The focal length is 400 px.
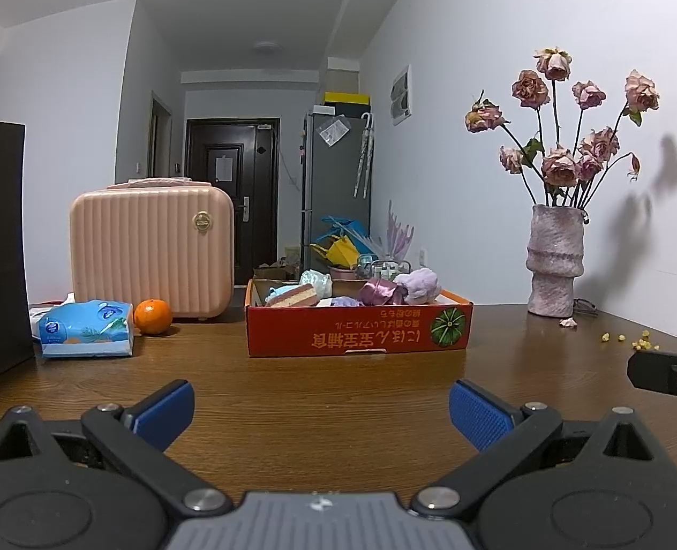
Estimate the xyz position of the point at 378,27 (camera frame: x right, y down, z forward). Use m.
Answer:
(0.349, -2.065, 2.874)

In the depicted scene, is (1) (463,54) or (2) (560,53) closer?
(2) (560,53)

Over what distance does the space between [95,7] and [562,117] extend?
327.1cm

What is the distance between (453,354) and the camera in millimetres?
552

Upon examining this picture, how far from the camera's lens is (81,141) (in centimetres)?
236.9

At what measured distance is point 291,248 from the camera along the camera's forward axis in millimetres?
4935

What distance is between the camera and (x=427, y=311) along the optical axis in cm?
54.9

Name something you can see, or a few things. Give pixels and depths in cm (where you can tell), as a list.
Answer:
- blue tissue pack (85, 328): 44.7 cm
- pink ribbed case (151, 254): 62.7 cm
- pale blue-green plush (317, 283)
- lilac fluffy toy (422, 285): 58.3 cm
- brown wooden worktop (325, 371): 48.1 cm
- layered cake-shaped sponge (292, 296): 56.2 cm

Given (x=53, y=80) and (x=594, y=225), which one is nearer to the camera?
(x=594, y=225)

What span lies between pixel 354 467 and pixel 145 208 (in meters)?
0.539

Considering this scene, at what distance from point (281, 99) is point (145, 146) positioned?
207.2 cm

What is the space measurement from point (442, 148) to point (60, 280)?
2751 mm

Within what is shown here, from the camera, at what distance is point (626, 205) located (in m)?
0.766

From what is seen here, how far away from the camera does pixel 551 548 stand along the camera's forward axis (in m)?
0.042

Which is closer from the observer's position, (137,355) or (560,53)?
(137,355)

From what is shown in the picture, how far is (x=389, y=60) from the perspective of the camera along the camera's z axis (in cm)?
266.3

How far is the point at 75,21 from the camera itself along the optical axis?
2178 millimetres

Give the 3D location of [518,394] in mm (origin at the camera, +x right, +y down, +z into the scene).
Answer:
(208, 135, 413)
